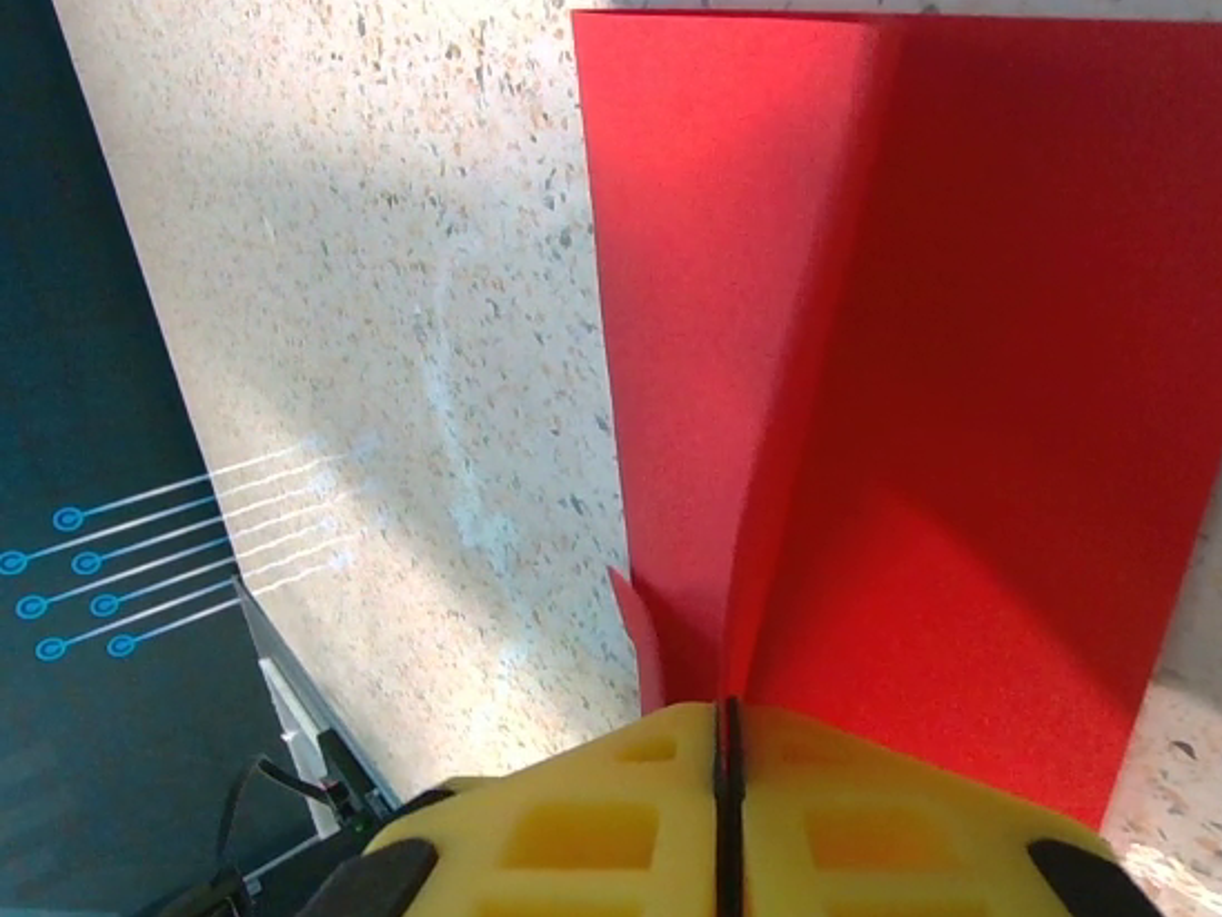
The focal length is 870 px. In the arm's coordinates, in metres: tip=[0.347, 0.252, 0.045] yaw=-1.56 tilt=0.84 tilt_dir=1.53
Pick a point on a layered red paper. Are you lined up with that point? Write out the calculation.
Layered red paper: at (942, 270)
Where the gripper would land, going straight down: (906, 626)
Offset right in the picture ≈ 0.001 m
Offset up in the picture ≈ 0.047 m
Picture right, in the arm's axes = (cos(yaw), sin(yaw)) = (cos(-1.56), sin(-1.56)) = (0.011, -1.000)
Picture up, in the arm's axes = (-sin(yaw), cos(yaw)) = (1.000, 0.011)
Move = offset right * picture right + offset up * picture up = 0.001 * (0.011, -1.000) + 0.047 * (1.000, 0.011) = (0.047, 0.000) m
Goal = tip + move = (0.347, 0.252) + (0.047, 0.000) = (0.394, 0.252) m
Length of the move = sqrt(0.047^2 + 0.000^2) = 0.047 m
Lined up (within 0.02 m)? 0.047 >= 0.02, so no
